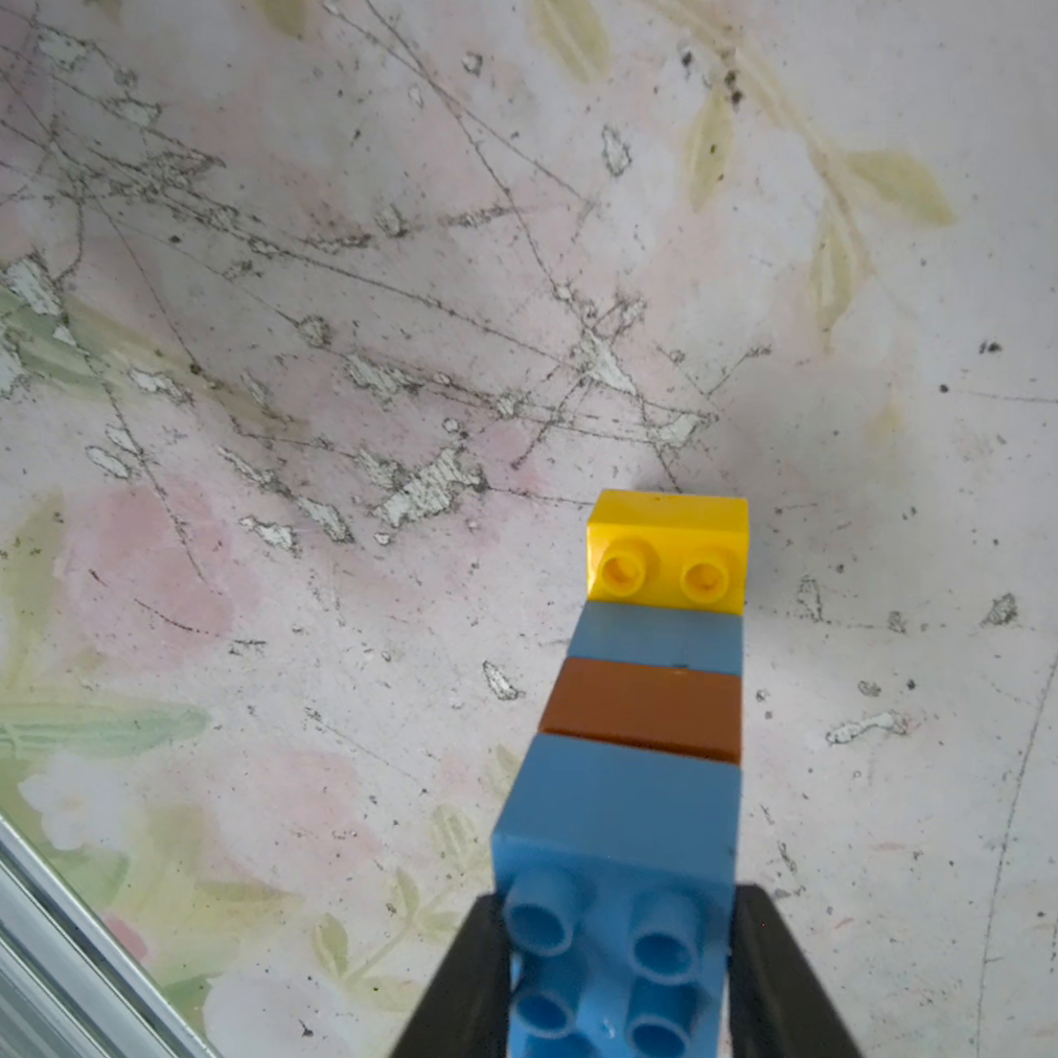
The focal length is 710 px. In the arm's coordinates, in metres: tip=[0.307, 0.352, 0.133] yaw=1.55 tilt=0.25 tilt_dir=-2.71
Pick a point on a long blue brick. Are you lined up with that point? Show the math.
Long blue brick: pixel (618, 822)
Where the gripper would land: (614, 936)
Offset right in the picture ≈ 0.001 m
Offset up in the picture ≈ 0.017 m
Picture right, in the arm's axes = (cos(yaw), sin(yaw)) = (cos(1.55), sin(1.55)) = (0.021, 1.000)
Picture up, in the arm's axes = (-sin(yaw), cos(yaw)) = (-1.000, 0.021)
Move = offset right × picture right + offset up × picture up = 0.001 × (0.021, 1.000) + 0.017 × (-1.000, 0.021) = (-0.017, 0.001) m
Goal = tip + move = (0.307, 0.352) + (-0.017, 0.001) = (0.290, 0.353) m
Length of the move = √((-0.017)² + 0.001²) = 0.017 m
Lined up (within 0.02 m)? 0.017 < 0.02, so yes
